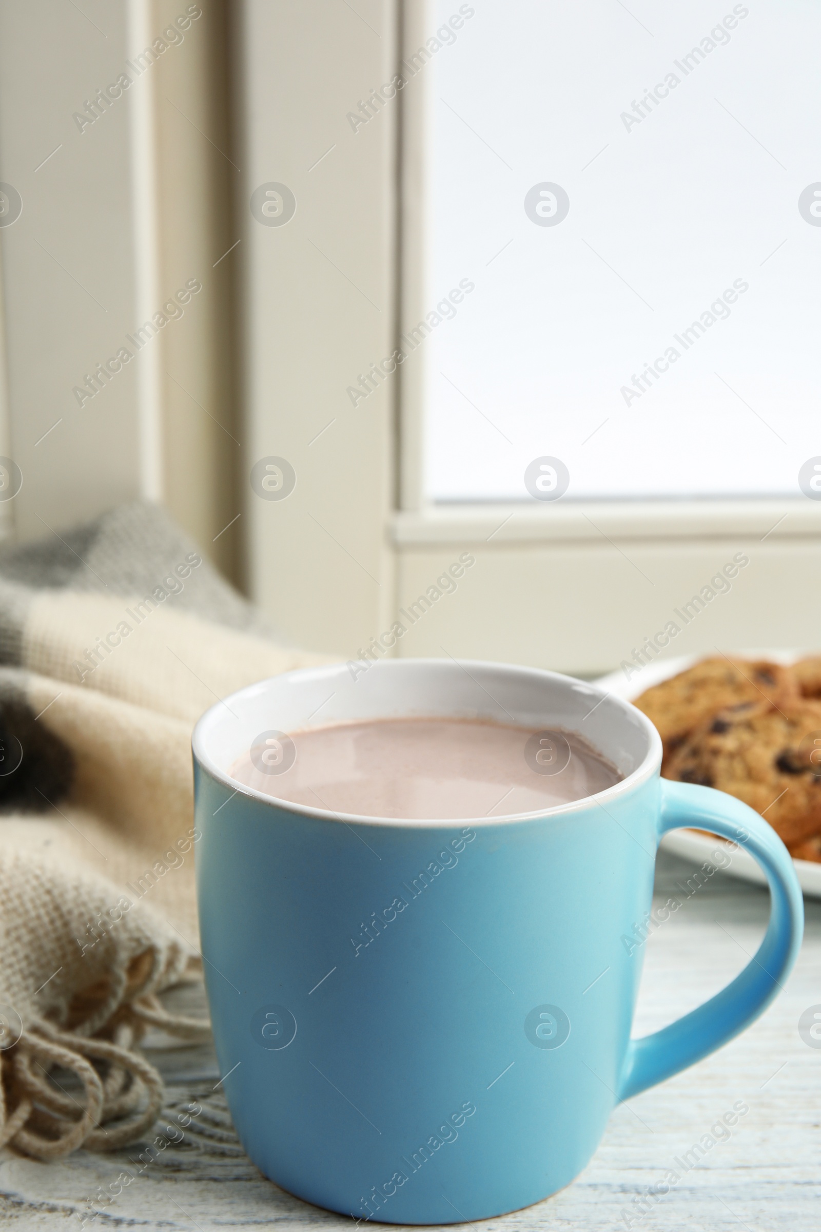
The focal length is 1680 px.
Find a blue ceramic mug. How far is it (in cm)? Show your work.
Location: (445, 951)
Opposite edges: (228, 1089), (720, 793)
Apparent size = sqrt((720 - 228)**2 + (1089 - 793)**2) = 574 px
Physical size ~ 10.4 cm
Depth = focal length * physical size / apparent size = 1680 * 10.4 / 574 = 30.4 cm
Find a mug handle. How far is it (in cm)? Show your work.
Location: (763, 964)
Opposite edges: (695, 1062), (751, 808)
Apparent size = sqrt((751 - 695)**2 + (1062 - 808)**2) = 260 px
Physical size ~ 5.0 cm
Depth = focal length * physical size / apparent size = 1680 * 5.0 / 260 = 32.3 cm
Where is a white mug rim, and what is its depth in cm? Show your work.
Location: (328, 813)
Opposite edges: (191, 747), (660, 758)
Apparent size = sqrt((660 - 191)**2 + (758 - 747)**2) = 469 px
Physical size ~ 8.7 cm
Depth = focal length * physical size / apparent size = 1680 * 8.7 / 469 = 31.2 cm
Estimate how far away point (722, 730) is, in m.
0.45
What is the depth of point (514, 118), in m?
0.52
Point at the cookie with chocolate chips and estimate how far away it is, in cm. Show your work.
Location: (710, 694)
Opposite edges: (646, 715), (788, 669)
Apparent size = sqrt((788 - 646)**2 + (715 - 669)**2) = 149 px
Physical size ~ 4.2 cm
Depth = focal length * physical size / apparent size = 1680 * 4.2 / 149 = 47.4 cm
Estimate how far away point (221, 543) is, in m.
0.55
